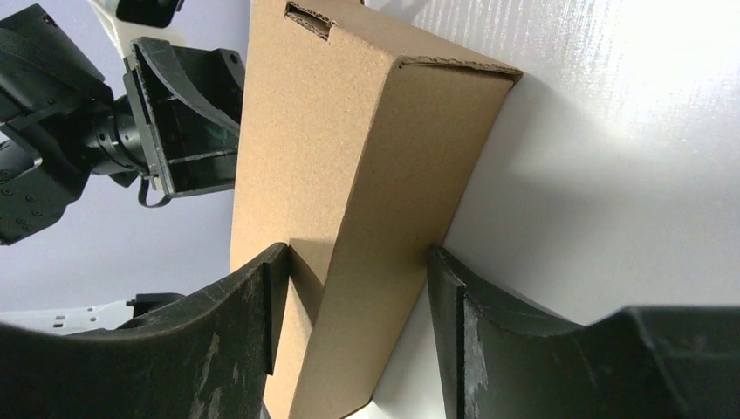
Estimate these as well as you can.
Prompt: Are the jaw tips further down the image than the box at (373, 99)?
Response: Yes

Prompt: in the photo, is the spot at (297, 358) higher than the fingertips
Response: No

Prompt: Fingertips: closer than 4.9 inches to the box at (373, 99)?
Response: Yes

